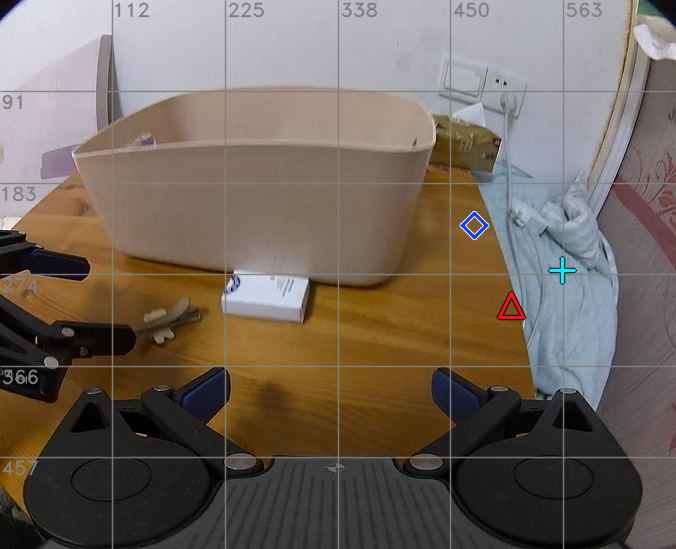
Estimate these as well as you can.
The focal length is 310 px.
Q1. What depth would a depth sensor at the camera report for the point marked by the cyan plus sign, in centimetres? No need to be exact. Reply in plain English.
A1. The point marked by the cyan plus sign sits 40 cm from the camera.

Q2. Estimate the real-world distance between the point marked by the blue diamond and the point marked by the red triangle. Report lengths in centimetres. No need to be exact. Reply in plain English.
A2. The direct distance between the point marked by the blue diamond and the point marked by the red triangle works out to 12 cm.

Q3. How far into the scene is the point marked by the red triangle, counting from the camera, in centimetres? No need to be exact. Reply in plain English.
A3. The distance between the lens and the point marked by the red triangle is 25 cm.

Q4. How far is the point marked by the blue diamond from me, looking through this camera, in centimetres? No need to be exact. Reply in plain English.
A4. The camera is separated from the point marked by the blue diamond by 33 cm.

